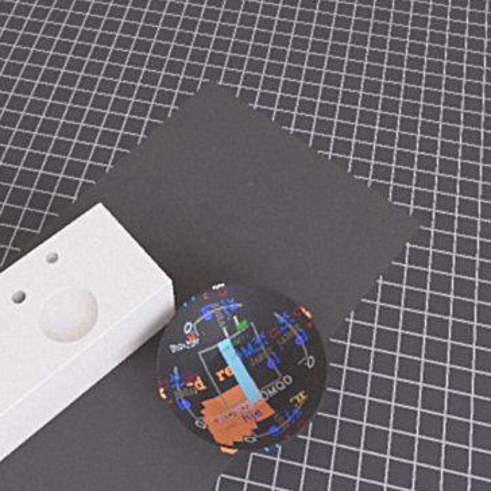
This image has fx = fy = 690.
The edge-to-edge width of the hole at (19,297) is 0.9 centimetres.
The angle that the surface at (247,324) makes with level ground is 45°.
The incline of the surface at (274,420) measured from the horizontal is 46°.
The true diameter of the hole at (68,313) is 3.6 centimetres.
